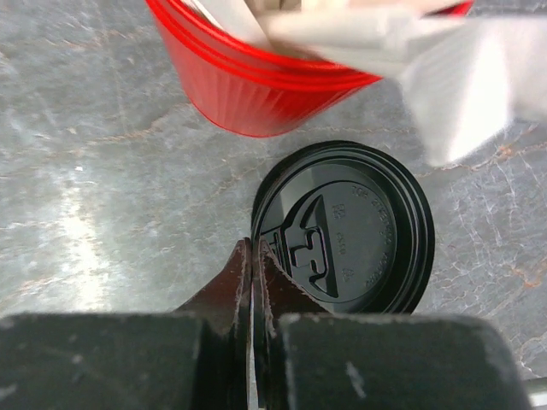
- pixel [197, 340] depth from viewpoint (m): 0.03
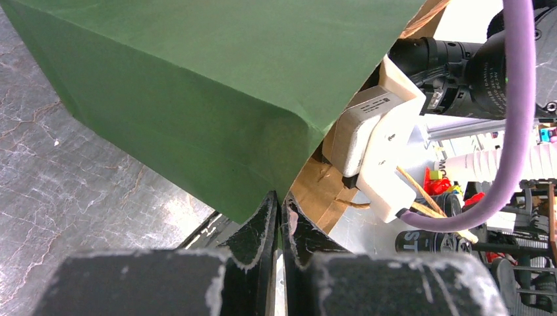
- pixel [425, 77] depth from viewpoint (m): 0.20
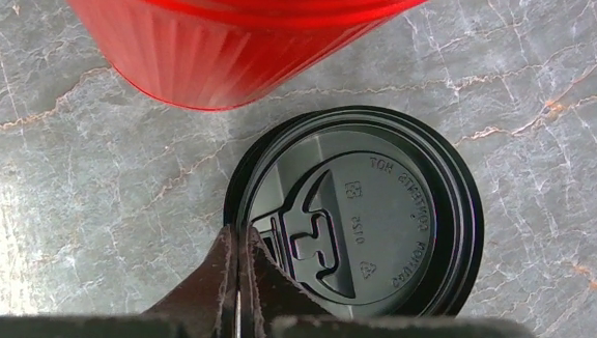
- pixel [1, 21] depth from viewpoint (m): 0.18
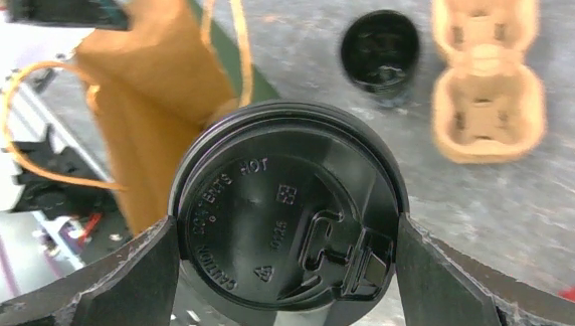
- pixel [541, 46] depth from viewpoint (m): 0.52
